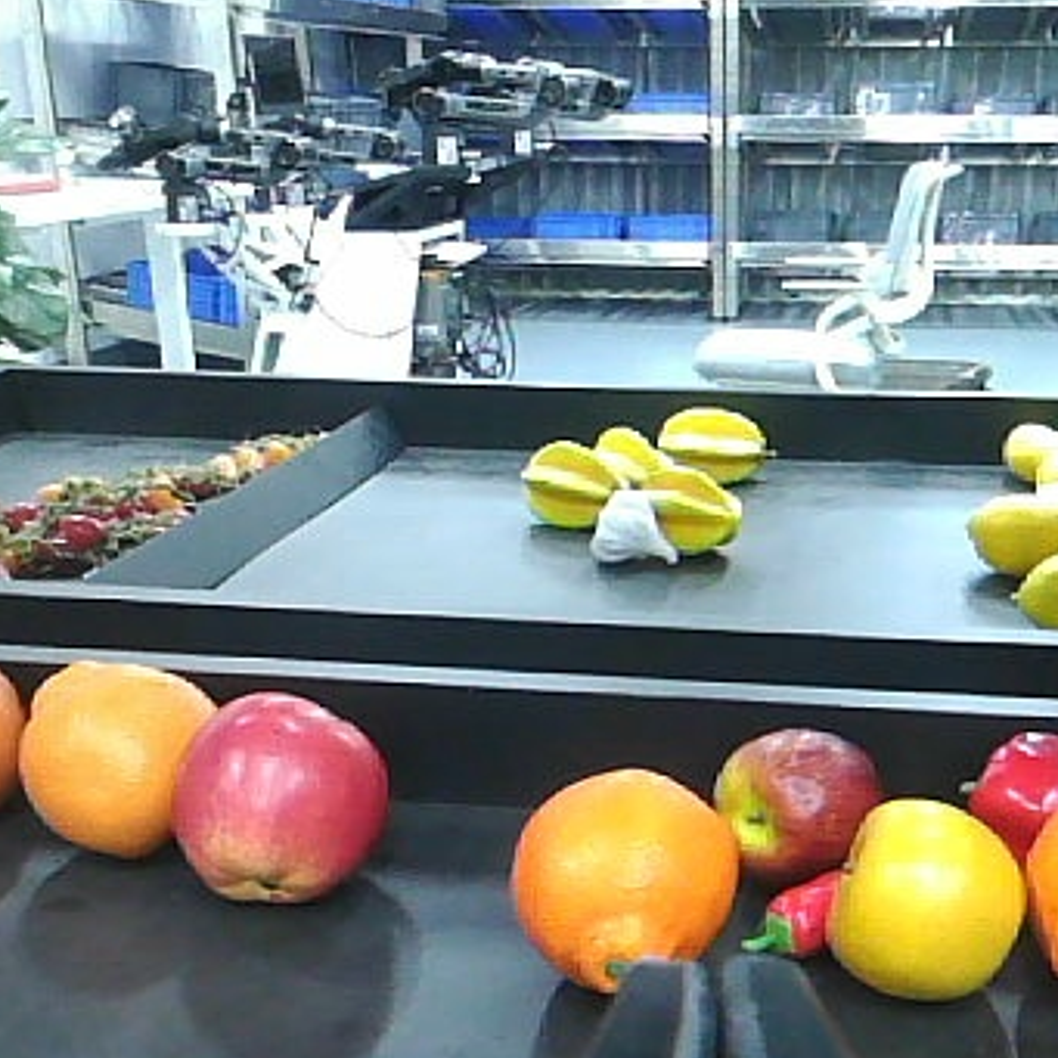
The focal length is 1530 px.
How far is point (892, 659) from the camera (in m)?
0.865
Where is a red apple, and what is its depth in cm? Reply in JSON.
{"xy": [277, 802], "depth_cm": 67.1}
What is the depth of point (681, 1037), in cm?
10.1
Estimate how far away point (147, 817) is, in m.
0.723
